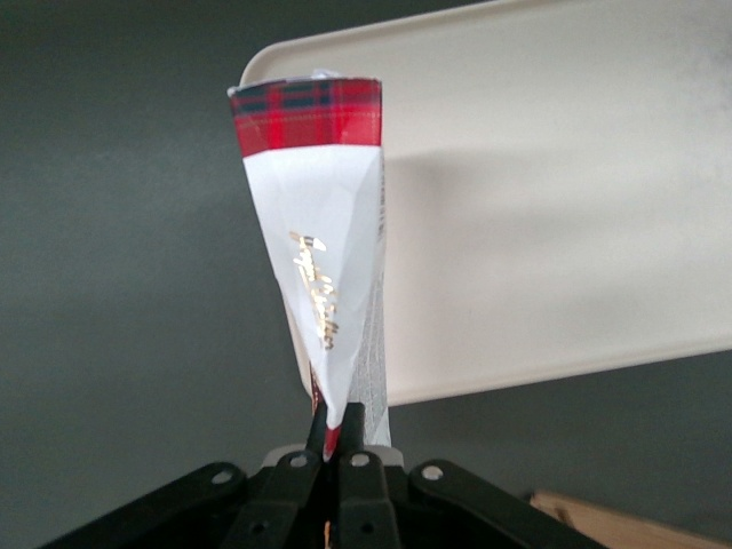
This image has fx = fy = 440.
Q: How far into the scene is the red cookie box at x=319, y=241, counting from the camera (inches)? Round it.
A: Around 5 inches
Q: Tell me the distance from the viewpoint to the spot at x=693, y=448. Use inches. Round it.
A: Around 14 inches
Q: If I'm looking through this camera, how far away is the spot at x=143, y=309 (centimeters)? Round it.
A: Around 34 centimeters
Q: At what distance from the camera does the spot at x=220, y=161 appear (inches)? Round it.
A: Around 12 inches
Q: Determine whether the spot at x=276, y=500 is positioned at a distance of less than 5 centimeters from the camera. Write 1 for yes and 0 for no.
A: 0
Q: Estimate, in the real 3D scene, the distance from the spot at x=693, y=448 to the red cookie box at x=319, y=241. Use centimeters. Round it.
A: Around 39 centimeters
